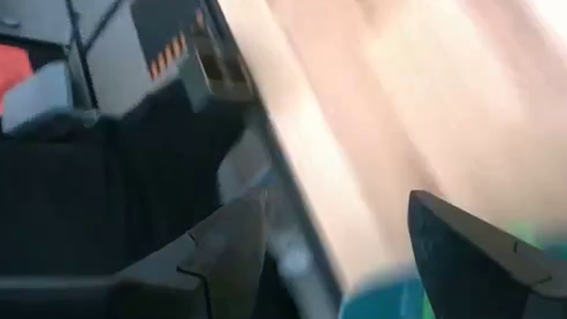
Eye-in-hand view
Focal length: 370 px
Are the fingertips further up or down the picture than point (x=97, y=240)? up
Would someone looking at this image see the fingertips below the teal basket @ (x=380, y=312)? no
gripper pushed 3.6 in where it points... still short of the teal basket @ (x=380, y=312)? no
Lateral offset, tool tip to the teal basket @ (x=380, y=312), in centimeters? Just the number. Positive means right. 3.3
